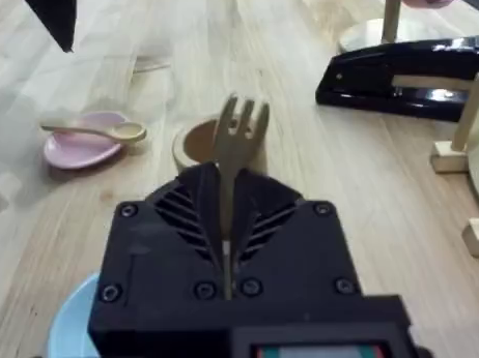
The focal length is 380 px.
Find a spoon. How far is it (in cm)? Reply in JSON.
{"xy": [127, 133], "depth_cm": 32.7}
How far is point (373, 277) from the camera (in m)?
0.215
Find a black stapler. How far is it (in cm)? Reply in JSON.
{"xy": [407, 79], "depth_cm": 30.0}
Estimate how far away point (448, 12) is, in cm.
44.1
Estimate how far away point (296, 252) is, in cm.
12.4
